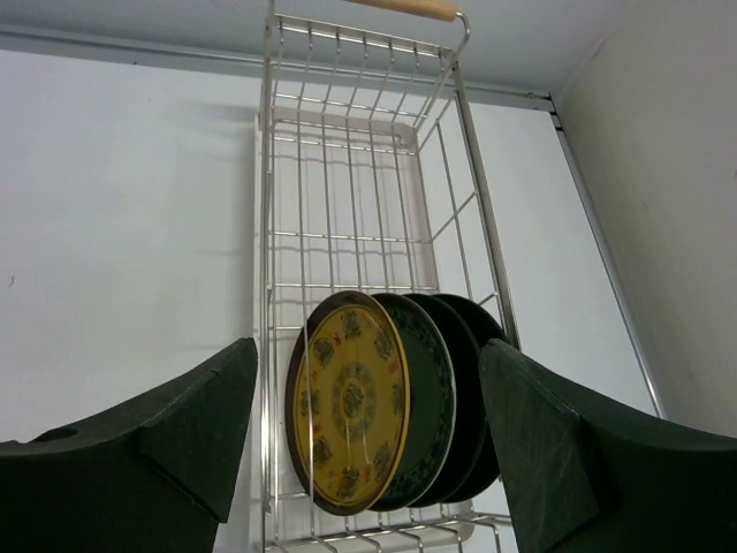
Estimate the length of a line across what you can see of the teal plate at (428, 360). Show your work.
Physical size ≈ 12.7 cm
Edge pixels: (413, 501), (414, 302)
Size in pixels = √((414 − 413)² + (501 − 302)²) = 199 px
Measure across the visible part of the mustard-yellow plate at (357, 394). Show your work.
Physical size ≈ 15.1 cm
Edge pixels: (347, 290), (347, 514)
Size in pixels = 514 − 290 = 224 px
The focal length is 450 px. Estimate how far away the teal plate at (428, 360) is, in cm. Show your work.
Distance from the camera = focal length × physical size ÷ size in pixels = 450 × 12.7 ÷ 199 = 28.7 cm
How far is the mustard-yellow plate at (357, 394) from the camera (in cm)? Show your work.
Distance from the camera = focal length × physical size ÷ size in pixels = 450 × 15.1 ÷ 224 = 30.3 cm
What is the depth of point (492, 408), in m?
0.134
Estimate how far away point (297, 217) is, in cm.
46.2
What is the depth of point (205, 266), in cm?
42.2
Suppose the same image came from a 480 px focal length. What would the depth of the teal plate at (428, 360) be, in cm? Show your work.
Distance from the camera = focal length × physical size ÷ size in pixels = 480 × 12.7 ÷ 199 = 30.6 cm
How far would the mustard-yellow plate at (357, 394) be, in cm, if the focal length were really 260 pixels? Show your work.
Distance from the camera = focal length × physical size ÷ size in pixels = 260 × 15.1 ÷ 224 = 17.5 cm
